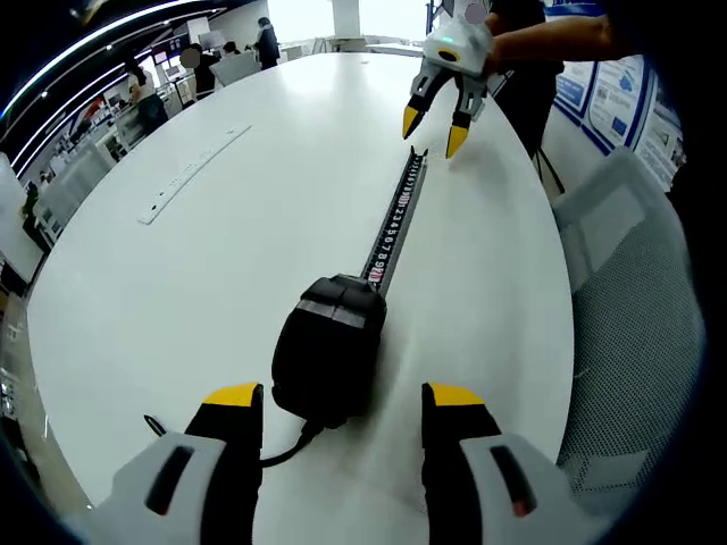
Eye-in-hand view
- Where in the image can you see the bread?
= not in frame
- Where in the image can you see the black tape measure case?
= (x=329, y=340)
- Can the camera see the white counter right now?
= yes
